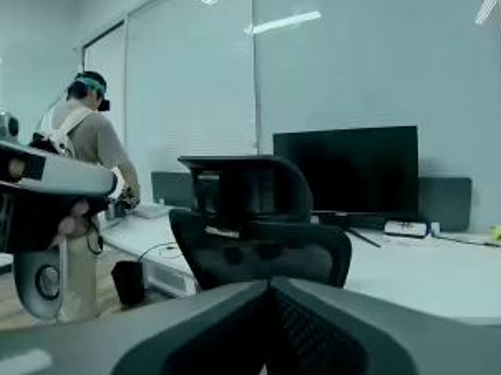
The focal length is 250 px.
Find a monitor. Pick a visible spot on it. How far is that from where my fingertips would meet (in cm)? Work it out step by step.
Where the fingertips would meet: pixel (252, 274), depth ≈ 10.7 cm
Monitor: pixel (347, 166), depth ≈ 101.0 cm
Forward = object depth - fingertip depth = 101.0 - 10.7 = 90.3 cm
Right of the fingertips ≈ 33.4 cm
Down from the fingertips ≈ -1.0 cm
Distance = √(forward² + right² + down²) = √(90.3² + 33.4² + (-1.0)²) = 96.3 cm
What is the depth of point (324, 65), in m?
1.184
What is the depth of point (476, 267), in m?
0.632
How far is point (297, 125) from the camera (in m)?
1.271
